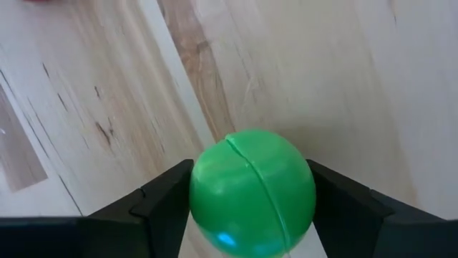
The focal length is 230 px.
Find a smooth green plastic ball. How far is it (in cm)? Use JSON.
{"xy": [252, 193], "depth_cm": 8.0}
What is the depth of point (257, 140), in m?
0.09
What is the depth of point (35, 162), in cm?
12.2
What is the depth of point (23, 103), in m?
0.12
